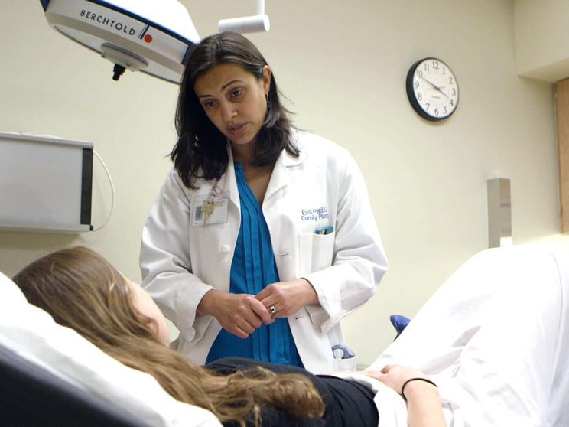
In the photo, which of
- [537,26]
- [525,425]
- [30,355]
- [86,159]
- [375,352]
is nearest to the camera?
[30,355]

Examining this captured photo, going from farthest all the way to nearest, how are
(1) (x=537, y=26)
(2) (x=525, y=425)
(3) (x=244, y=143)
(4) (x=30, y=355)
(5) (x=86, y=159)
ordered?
1. (1) (x=537, y=26)
2. (5) (x=86, y=159)
3. (3) (x=244, y=143)
4. (2) (x=525, y=425)
5. (4) (x=30, y=355)

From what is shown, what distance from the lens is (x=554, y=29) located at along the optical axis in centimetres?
382

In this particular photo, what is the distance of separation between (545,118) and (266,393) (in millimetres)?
3731

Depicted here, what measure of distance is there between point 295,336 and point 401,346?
0.29 metres

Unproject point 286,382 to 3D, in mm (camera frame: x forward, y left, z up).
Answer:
(858, -2, -218)

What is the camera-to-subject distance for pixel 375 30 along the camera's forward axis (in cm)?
342

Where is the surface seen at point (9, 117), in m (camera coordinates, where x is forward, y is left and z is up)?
(2.36, 0.97, 0.34)

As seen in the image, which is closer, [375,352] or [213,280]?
[213,280]

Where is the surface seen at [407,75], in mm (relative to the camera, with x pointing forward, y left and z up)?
(3501, -644, 725)

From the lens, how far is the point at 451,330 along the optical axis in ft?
4.86

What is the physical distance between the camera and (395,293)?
332 centimetres

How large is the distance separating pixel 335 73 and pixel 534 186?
154 centimetres

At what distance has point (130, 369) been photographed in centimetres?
76

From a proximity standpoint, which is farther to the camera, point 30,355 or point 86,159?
point 86,159

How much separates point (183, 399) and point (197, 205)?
100 cm

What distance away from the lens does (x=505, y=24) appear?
4.00 m

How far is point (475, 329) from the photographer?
1.44m

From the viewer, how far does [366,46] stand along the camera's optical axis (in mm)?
3366

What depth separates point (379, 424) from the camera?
1.01 metres

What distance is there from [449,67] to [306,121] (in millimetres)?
1062

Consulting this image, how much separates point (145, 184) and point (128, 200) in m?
0.10

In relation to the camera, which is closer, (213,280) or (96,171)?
(213,280)
